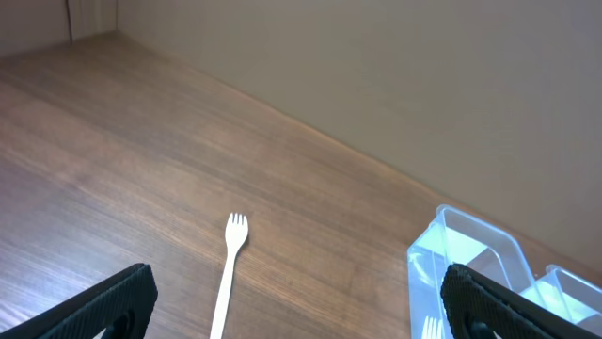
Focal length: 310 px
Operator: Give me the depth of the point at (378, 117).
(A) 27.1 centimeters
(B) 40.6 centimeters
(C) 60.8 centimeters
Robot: C
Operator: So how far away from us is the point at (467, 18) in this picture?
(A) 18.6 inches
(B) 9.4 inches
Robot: A
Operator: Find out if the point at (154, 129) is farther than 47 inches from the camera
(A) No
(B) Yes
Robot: A
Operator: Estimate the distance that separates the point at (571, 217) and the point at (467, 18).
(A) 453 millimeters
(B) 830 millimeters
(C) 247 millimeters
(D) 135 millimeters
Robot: A
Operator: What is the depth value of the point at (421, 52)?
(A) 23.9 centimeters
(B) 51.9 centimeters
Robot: B
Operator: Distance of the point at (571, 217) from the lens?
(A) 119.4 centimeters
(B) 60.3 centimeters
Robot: B
